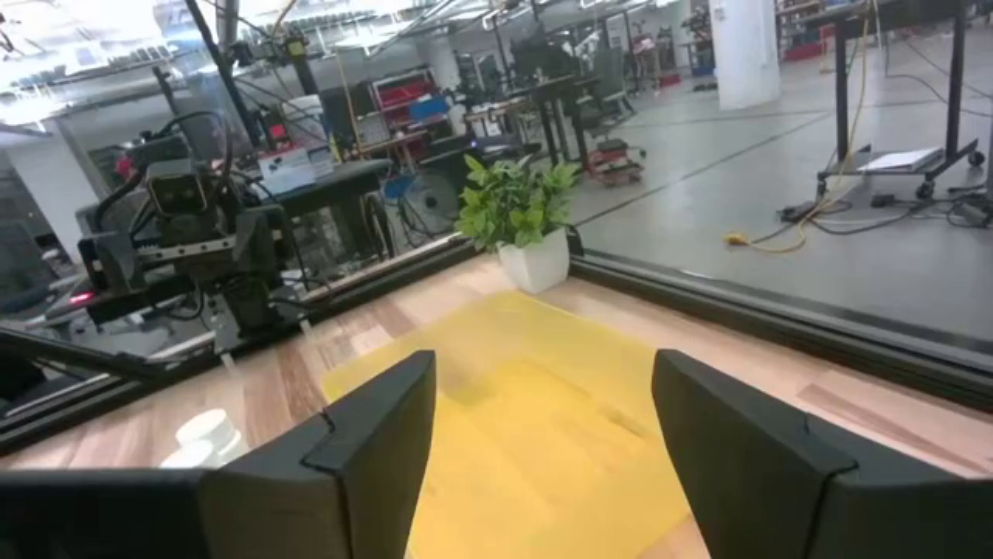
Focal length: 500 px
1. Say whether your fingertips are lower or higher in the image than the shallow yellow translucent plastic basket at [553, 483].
higher
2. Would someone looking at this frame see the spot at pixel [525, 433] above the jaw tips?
no
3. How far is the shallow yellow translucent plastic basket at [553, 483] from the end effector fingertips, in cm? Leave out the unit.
24.9
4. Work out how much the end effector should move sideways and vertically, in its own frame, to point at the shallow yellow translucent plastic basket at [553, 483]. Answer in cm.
right by 2.4, then down by 18.4
